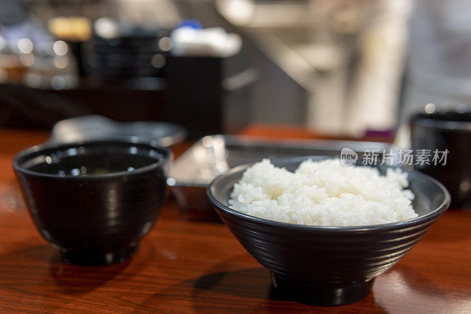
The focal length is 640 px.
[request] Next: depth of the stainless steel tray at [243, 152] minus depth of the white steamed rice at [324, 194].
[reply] Around 0.26 metres deeper.
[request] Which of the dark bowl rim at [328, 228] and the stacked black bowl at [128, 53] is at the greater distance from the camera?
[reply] The more distant is the stacked black bowl.
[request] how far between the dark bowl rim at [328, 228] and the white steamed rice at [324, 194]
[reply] roughly 0.05 metres
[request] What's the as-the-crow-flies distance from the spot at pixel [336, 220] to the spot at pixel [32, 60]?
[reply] Around 0.79 metres, point to point.
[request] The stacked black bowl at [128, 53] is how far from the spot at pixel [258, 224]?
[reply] Approximately 0.63 metres.
